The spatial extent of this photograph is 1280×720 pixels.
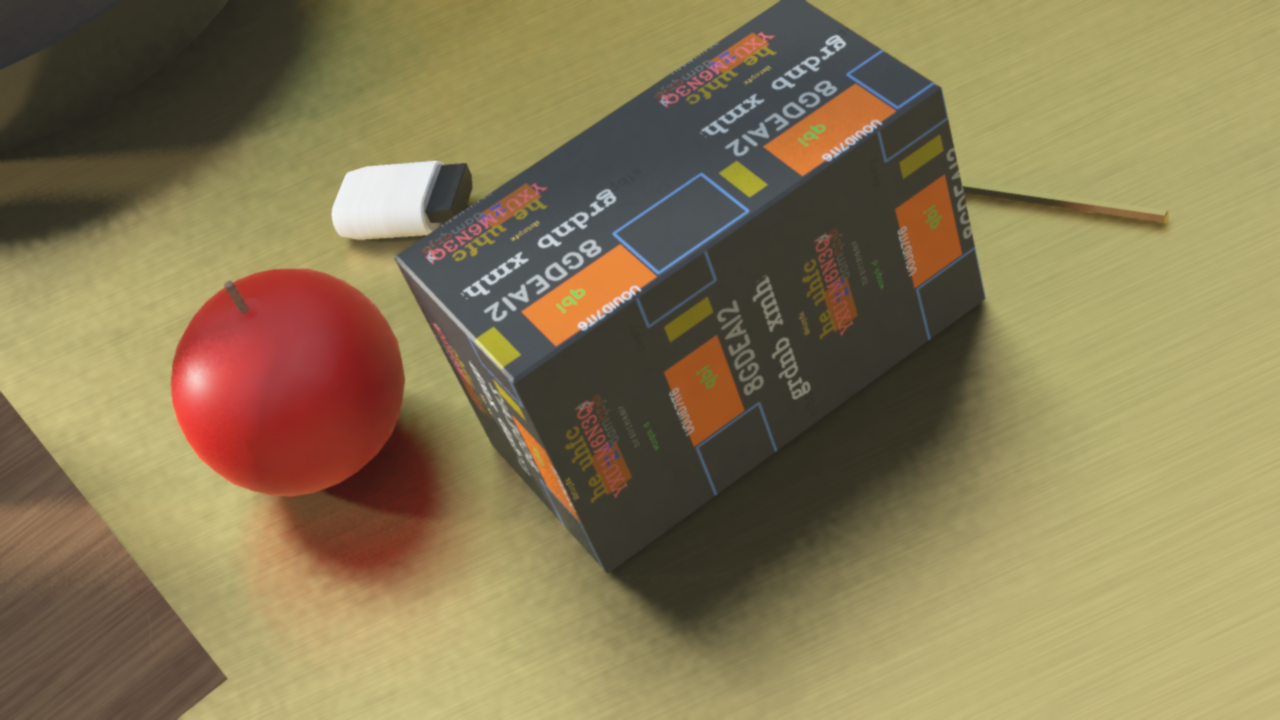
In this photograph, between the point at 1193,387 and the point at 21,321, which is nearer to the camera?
the point at 1193,387

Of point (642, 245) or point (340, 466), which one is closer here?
point (642, 245)

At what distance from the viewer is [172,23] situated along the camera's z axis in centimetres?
68.0

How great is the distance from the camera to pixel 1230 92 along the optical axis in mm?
534

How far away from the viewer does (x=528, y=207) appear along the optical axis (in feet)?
1.524

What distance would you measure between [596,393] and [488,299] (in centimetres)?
3.4

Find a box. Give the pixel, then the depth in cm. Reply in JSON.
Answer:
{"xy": [703, 273], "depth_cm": 44.2}

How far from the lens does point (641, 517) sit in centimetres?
47.5

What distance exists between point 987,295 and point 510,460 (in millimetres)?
136

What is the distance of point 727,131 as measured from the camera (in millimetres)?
463

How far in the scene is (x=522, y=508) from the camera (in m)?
0.503

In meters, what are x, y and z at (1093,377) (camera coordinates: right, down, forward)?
(0.115, 0.004, 0.479)

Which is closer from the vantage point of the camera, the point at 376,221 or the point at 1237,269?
the point at 1237,269

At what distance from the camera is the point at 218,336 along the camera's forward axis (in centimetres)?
49.5

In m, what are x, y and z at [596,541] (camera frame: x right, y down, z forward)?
(-0.011, 0.045, 0.471)

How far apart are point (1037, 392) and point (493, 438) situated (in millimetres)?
144

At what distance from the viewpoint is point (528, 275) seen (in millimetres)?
448

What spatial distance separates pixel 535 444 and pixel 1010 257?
0.149m
